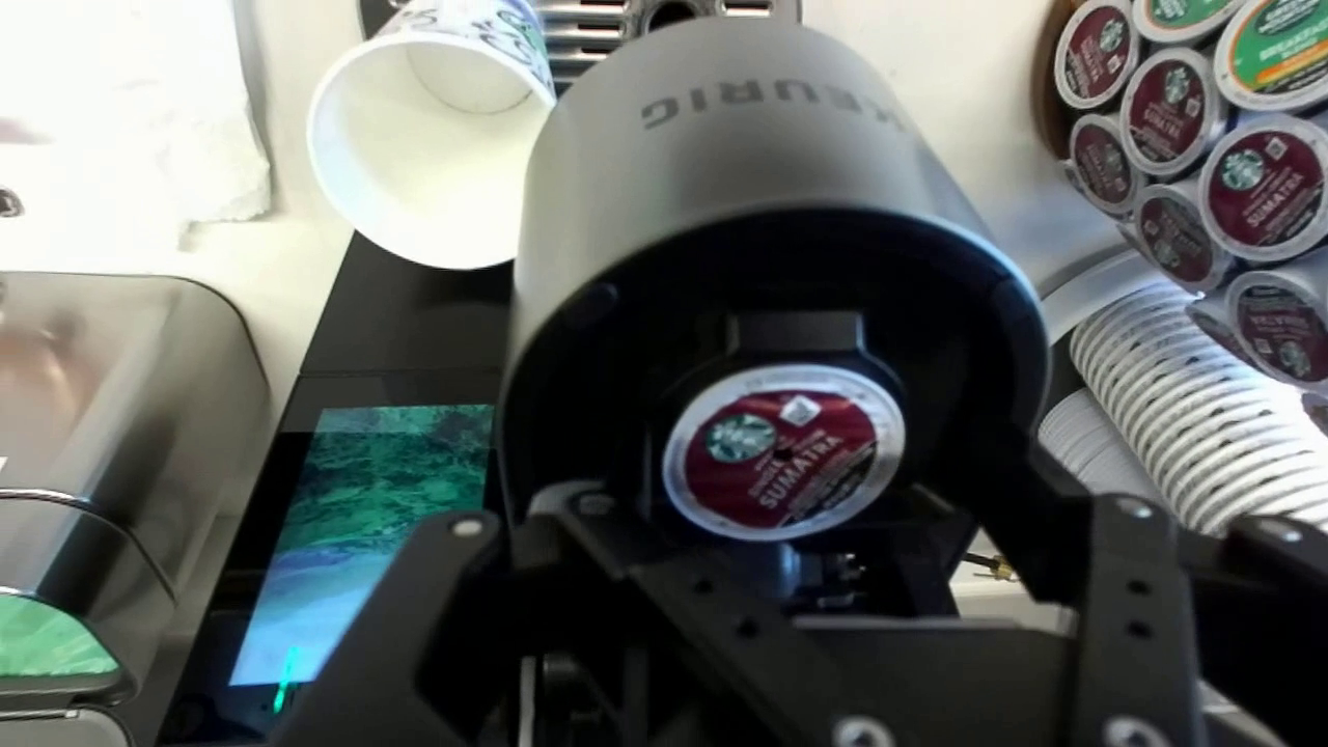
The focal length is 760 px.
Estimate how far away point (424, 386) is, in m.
0.26
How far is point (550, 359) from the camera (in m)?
0.15
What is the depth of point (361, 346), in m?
0.27
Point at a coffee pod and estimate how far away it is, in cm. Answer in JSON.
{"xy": [1261, 177], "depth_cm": 27.7}
